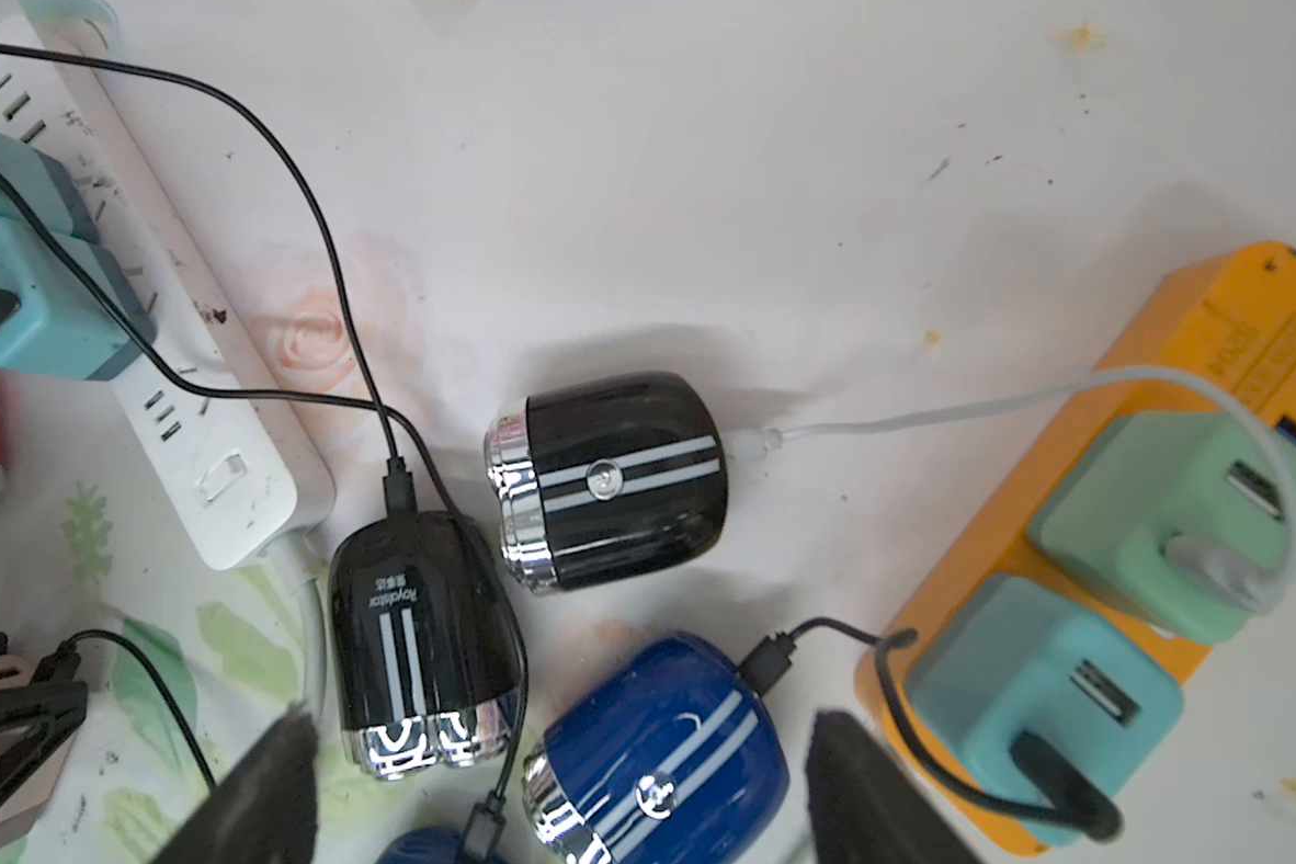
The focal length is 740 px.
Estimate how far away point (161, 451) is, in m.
0.252
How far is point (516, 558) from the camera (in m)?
0.219
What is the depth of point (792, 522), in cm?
23.2
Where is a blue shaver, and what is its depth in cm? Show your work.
Pixel: (667, 764)
Opposite edges: (562, 860), (763, 704)
Span in the image = sqrt((763 - 562)**2 + (860 - 704)**2) = 254 px
Real span ~ 6.8 cm
Distance = focal length * real span / span in the image = 740 * 6.8 / 254 = 19.8 cm
